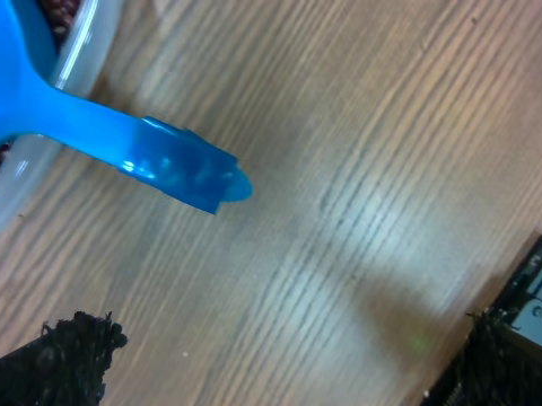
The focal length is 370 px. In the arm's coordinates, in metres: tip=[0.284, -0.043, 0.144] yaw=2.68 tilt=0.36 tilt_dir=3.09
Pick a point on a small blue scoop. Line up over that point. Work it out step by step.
Small blue scoop: at (171, 151)
Where the gripper would land: (214, 192)
Offset right in the image ≈ -0.024 m
Offset up in the image ≈ 0.039 m
Image right, in the arm's axes = (cos(yaw), sin(yaw)) = (cos(2.68), sin(2.68)) = (-0.895, 0.445)
Image up, in the arm's axes = (-sin(yaw), cos(yaw)) = (-0.445, -0.895)
Move = offset right × image right + offset up × image up = -0.024 × (-0.895, 0.445) + 0.039 × (-0.445, -0.895) = (0.004, -0.046) m
Target = tip + move = (0.284, -0.043) + (0.004, -0.046) = (0.288, -0.089) m
Length of the move = √(0.004² + (-0.046)²) = 0.046 m
Lined up before the move (within 0.02 m)? 0.046 ≥ 0.02, so no
